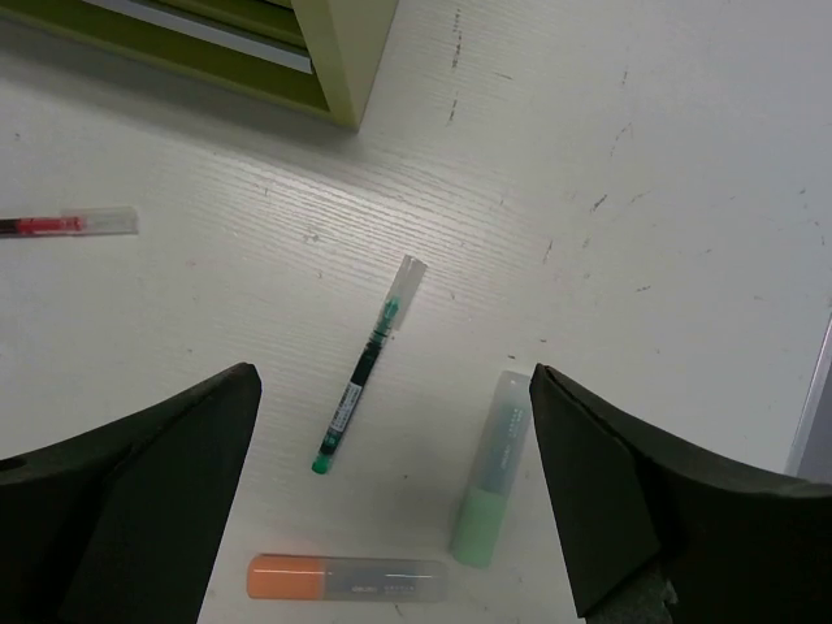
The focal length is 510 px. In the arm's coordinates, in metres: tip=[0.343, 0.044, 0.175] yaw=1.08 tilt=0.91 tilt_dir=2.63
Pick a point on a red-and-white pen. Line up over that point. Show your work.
Red-and-white pen: pixel (102, 220)
Where the gripper would land: (398, 351)
Error right in the picture ≈ -0.177 m
Error up in the picture ≈ 0.077 m
Picture right, in the arm's axes = (cos(yaw), sin(yaw)) = (cos(1.08), sin(1.08)) = (0.471, 0.882)
Picture up, in the arm's axes = (-sin(yaw), cos(yaw)) = (-0.882, 0.471)
Move = error right × picture right + error up × picture up = -0.177 × (0.471, 0.882) + 0.077 × (-0.882, 0.471) = (-0.151, -0.120) m
Goal = tip + move = (0.343, 0.044) + (-0.151, -0.120) = (0.192, -0.076) m
Distance to move = √((-0.151)² + (-0.120)²) = 0.193 m
Lined up to begin with (within 0.02 m)? 0.193 ≥ 0.02, so no
